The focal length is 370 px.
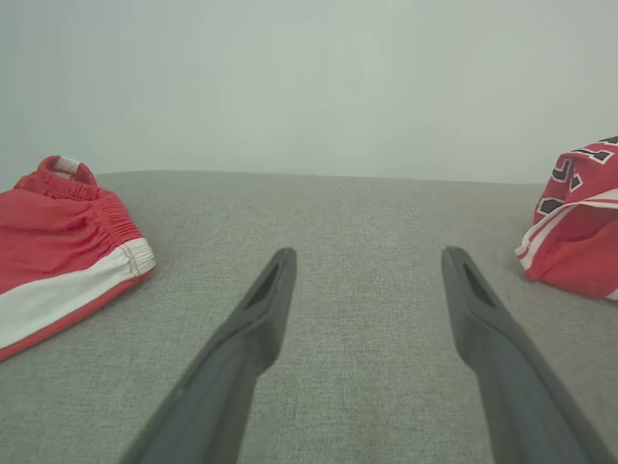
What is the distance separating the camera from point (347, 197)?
0.403 m

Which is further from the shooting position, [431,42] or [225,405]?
[431,42]

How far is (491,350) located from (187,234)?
1.022ft

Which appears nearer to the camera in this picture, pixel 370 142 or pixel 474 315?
pixel 474 315

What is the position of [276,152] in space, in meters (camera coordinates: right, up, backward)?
(-0.053, 0.137, -0.652)

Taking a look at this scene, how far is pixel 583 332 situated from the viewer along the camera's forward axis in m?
0.221

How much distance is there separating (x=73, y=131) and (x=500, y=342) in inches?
29.89

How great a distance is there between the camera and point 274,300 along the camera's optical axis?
0.293ft

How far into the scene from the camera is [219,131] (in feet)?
2.114

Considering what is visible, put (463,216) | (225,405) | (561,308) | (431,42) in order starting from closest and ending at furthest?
(225,405), (561,308), (463,216), (431,42)

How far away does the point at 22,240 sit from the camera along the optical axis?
0.951 feet

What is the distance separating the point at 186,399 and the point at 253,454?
13.9cm

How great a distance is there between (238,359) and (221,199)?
1.140 feet

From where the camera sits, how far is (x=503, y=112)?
582 mm

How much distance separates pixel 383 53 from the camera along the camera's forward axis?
1.847 feet

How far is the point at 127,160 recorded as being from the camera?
68.2cm

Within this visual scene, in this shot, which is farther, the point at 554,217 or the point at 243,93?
the point at 243,93

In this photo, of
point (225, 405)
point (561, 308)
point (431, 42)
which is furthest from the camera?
point (431, 42)

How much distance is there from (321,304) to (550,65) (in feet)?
1.878

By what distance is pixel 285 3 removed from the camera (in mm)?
546

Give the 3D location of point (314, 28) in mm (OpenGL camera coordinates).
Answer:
(9, 304, -558)

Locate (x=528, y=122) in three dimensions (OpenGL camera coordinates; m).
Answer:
(0.378, 0.191, -0.585)

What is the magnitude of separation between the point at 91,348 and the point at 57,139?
0.572 metres
